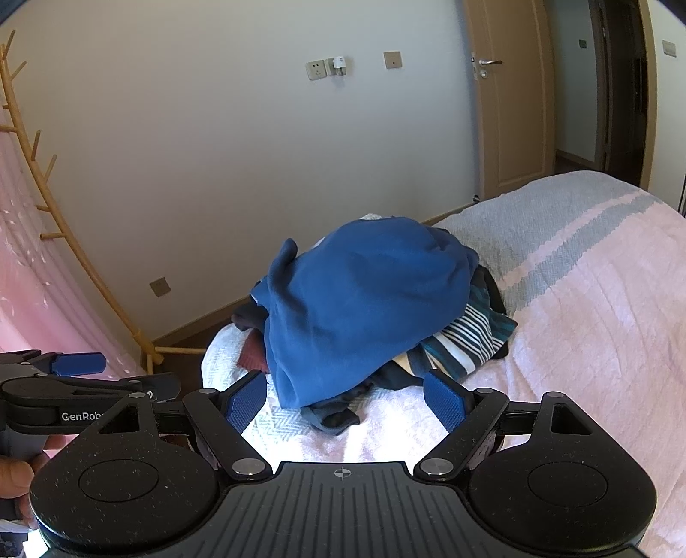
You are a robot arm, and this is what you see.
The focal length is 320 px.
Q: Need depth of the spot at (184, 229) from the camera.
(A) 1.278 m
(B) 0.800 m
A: (A) 1.278 m
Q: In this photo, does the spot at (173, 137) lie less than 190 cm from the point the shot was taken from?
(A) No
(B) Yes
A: (B) Yes
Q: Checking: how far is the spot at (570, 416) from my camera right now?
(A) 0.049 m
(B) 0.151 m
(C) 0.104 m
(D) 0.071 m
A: (D) 0.071 m
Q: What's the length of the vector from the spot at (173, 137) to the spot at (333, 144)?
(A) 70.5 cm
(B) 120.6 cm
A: (A) 70.5 cm
